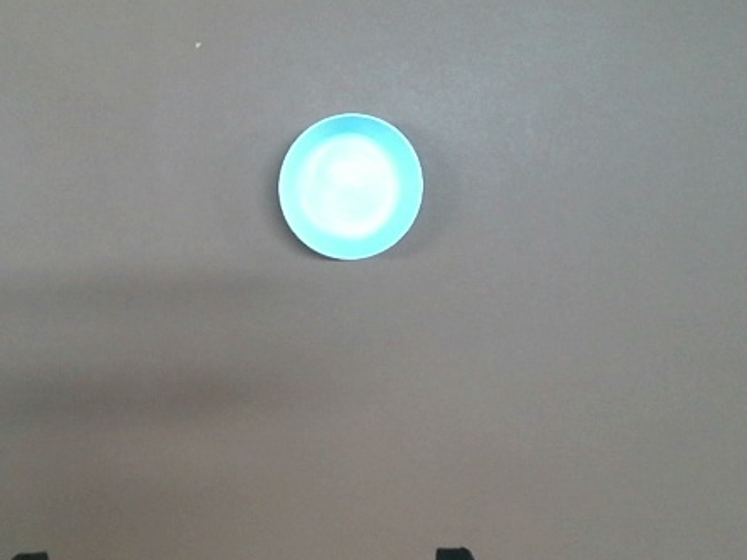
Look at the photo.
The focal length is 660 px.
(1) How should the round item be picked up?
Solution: Grip it gently by its rim and keep it level while lifting.
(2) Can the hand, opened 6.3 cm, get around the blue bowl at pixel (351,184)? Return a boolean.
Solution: False
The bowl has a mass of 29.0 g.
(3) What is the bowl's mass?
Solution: 29.0 g
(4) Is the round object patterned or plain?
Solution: It is plain, with no visible pattern or markings.
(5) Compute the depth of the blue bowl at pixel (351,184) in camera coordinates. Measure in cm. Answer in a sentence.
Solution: The blue bowl at pixel (351,184) sits about 57.8 cm away.
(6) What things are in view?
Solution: A light blue bowl sits on a plain grey surface, with a tiny pale speck nearby and two black gripper tips at the bottom edge.
